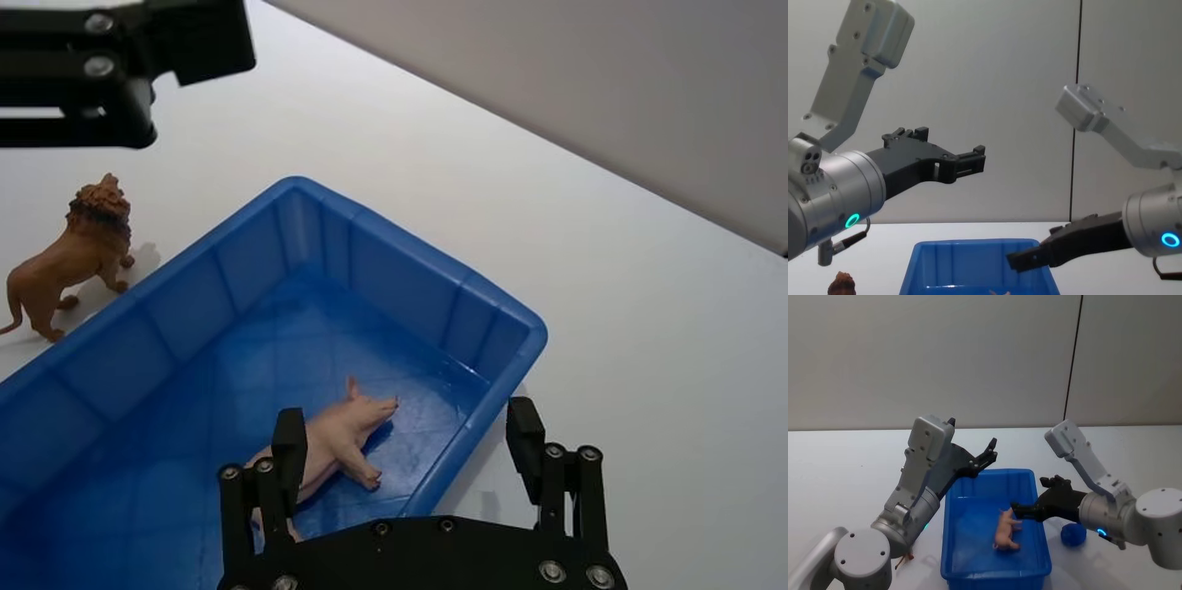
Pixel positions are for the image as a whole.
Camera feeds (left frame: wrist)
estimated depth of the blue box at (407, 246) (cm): 27
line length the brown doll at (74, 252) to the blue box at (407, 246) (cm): 19
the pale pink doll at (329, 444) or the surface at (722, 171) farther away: surface at (722, 171)
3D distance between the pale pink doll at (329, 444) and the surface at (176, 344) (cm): 11
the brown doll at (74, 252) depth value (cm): 28
